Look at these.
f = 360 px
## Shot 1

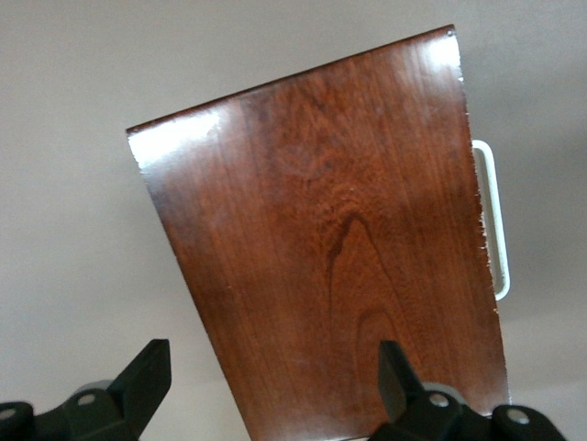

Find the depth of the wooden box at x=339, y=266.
30.3 cm
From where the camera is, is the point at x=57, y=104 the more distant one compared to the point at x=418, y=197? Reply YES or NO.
YES
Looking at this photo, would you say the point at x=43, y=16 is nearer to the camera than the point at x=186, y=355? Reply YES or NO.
YES
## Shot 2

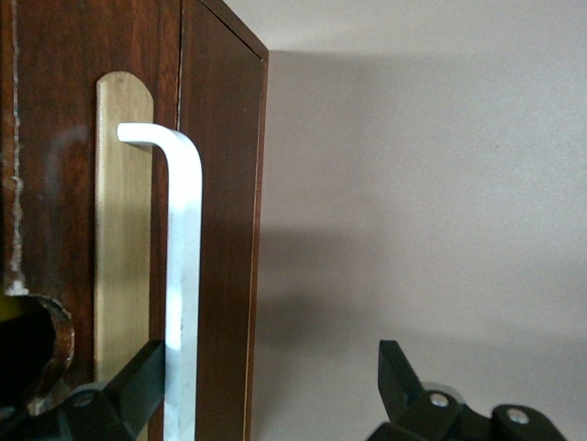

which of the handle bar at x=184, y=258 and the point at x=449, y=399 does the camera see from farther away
the handle bar at x=184, y=258
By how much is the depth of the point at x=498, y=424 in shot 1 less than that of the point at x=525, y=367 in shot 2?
14.4 cm
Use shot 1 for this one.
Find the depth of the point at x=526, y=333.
54.0 cm
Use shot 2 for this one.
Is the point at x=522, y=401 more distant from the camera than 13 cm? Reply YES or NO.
YES
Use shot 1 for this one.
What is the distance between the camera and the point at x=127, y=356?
60.8 cm
